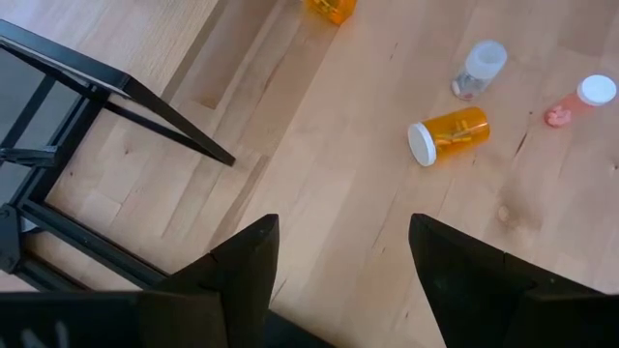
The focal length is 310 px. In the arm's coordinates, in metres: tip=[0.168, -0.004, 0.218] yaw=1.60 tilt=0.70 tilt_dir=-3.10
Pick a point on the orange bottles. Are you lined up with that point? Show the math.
Orange bottles: pixel (447, 133)
Going straight down, the gripper lands at: (326, 273)
Error right in the picture ~ 0.118 m
Error up in the picture ~ 0.124 m
Picture right, in the arm's axes = (cos(yaw), sin(yaw)) = (cos(1.60), sin(1.60)) = (-0.029, 1.000)
Picture up, in the arm's axes = (-sin(yaw), cos(yaw)) = (-1.000, -0.029)
Move = error right * picture right + error up * picture up = 0.118 * (-0.029, 1.000) + 0.124 * (-1.000, -0.029) = (-0.127, 0.114) m
Target = tip + move = (0.168, -0.004) + (-0.127, 0.114) = (0.041, 0.110) m
Length of the move = sqrt((-0.127)**2 + 0.114**2) = 0.171 m
Lined up (within 0.02 m)? 0.171 >= 0.02, so no
